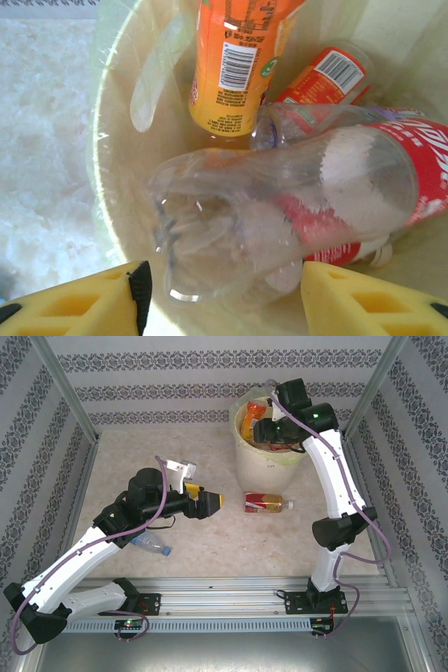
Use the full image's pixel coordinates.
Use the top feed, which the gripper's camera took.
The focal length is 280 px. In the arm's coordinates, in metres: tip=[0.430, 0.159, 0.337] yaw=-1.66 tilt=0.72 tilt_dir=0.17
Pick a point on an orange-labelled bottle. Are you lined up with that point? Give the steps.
Orange-labelled bottle: at (234, 63)
Spot straight below the gripper: (272, 246)
Error right in the picture ~ -0.005 m
Error up in the picture ~ 0.114 m
Picture right, in the arm's axes = (cos(yaw), sin(yaw)) = (cos(-1.66), sin(-1.66)) = (-0.089, -0.996)
Picture up, in the arm's axes = (-sin(yaw), cos(yaw)) = (0.996, -0.089)
Move = error right * picture right + error up * picture up = -0.005 * (-0.089, -0.996) + 0.114 * (0.996, -0.089) = (0.114, -0.005) m
New position = tip + move = (0.430, 0.159) + (0.114, -0.005) = (0.544, 0.154) m
Distance to move = sqrt(0.114**2 + (-0.005)**2) = 0.114 m
Lined up (within 0.02 m)? 0.114 >= 0.02, so no
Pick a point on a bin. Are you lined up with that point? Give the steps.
Bin: at (116, 175)
Spot straight below the gripper: (272, 246)
Error right in the picture ~ -0.067 m
Error up in the picture ~ 0.044 m
Picture right, in the arm's axes = (cos(yaw), sin(yaw)) = (cos(-1.66), sin(-1.66)) = (-0.089, -0.996)
Picture up, in the arm's axes = (-sin(yaw), cos(yaw)) = (0.996, -0.089)
Move = error right * picture right + error up * picture up = -0.067 * (-0.089, -0.996) + 0.044 * (0.996, -0.089) = (0.050, 0.063) m
New position = tip + move = (0.430, 0.159) + (0.050, 0.063) = (0.480, 0.222) m
Distance to move = sqrt(0.050**2 + 0.063**2) = 0.080 m
Lined up (within 0.02 m)? 0.080 >= 0.02, so no
